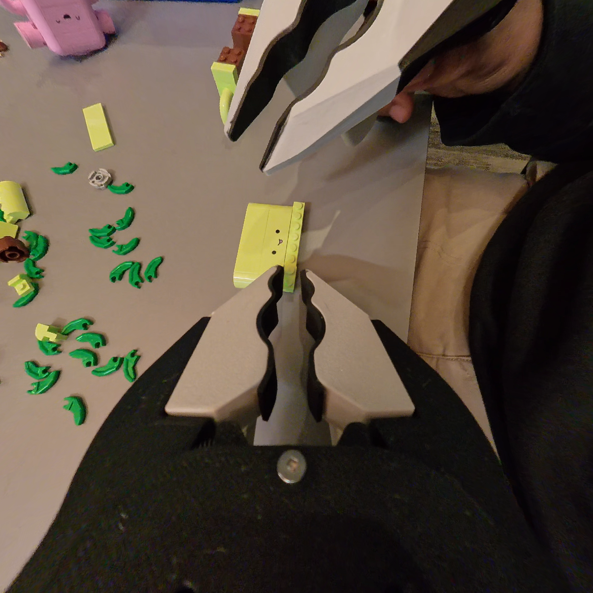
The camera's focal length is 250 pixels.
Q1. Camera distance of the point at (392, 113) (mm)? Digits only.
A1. 167

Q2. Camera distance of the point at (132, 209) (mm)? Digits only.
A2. 187

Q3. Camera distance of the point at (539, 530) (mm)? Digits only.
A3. 125

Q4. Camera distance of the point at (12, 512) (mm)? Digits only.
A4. 139

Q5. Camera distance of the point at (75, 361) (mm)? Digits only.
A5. 160

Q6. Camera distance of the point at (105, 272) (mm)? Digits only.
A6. 177

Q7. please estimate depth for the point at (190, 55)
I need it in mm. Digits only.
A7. 233

